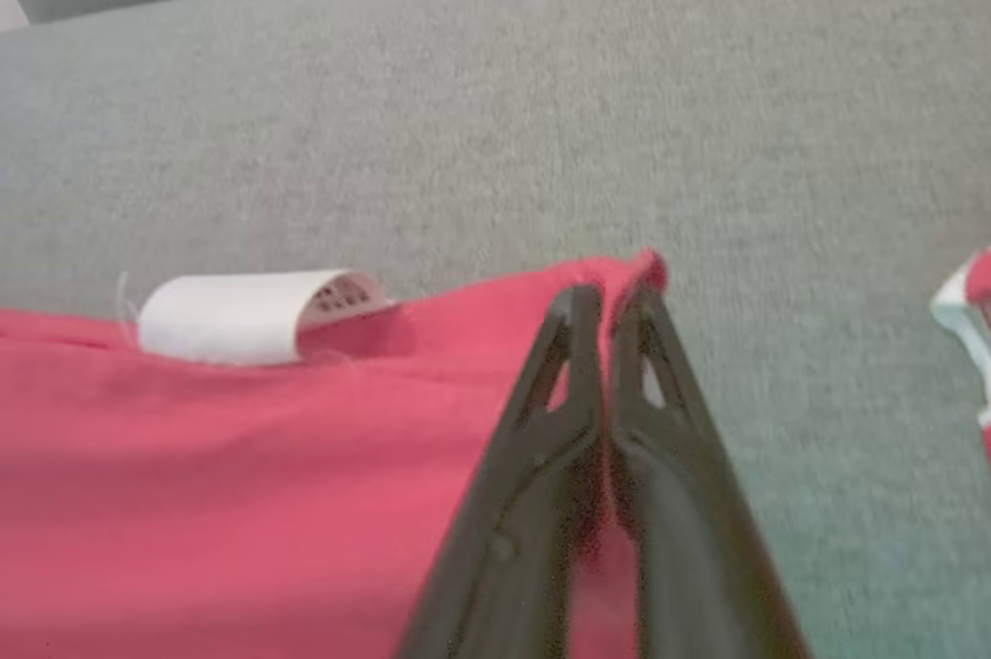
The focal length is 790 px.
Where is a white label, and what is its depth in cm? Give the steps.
Location: (243, 312)
Edges: (264, 273), (268, 365)
Apparent span = √((268 - 264)² + (365 - 273)²) = 92 px
Actual span ≈ 2.0 cm
Depth = focal length × actual span / apparent span = 790 × 2.0 / 92 = 17.2 cm
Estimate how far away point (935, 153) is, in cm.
18.7
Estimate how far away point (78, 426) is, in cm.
16.1
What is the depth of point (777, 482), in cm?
15.3
